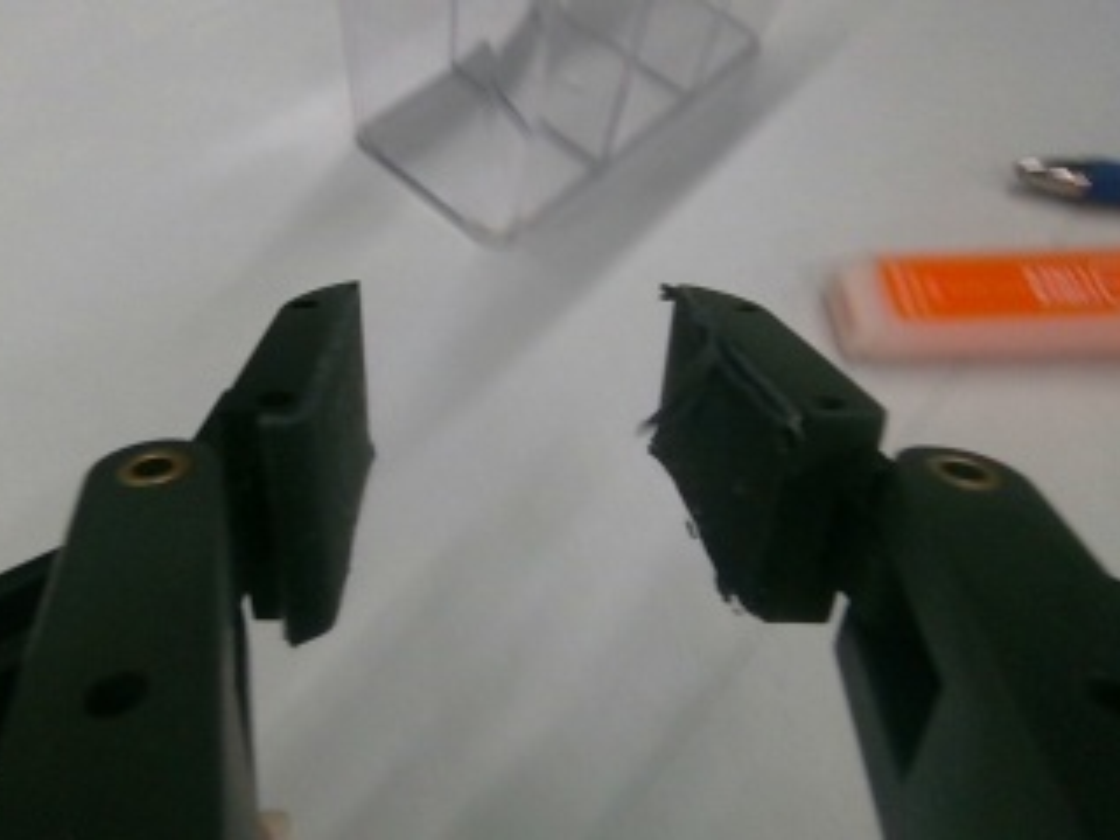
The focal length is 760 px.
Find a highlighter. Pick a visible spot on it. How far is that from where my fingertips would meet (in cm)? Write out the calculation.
Where the fingertips would meet: pixel (499, 387), depth: about 10.8 cm
Highlighter: pixel (1100, 302), depth: about 17.5 cm
Forward = object depth - fingertip depth = 17.5 - 10.8 = 6.7 cm
Right of the fingertips: about 14.3 cm
Down from the fingertips: about -2.3 cm
Total distance = sqrt(forward^2 + right^2 + down^2) = sqrt(6.7^2 + 14.3^2 + (-2.3)^2) = 16.0 cm
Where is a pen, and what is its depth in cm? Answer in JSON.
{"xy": [1079, 180], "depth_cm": 20.6}
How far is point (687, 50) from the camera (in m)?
0.235
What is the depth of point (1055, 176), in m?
0.207
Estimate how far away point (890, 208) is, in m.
0.209
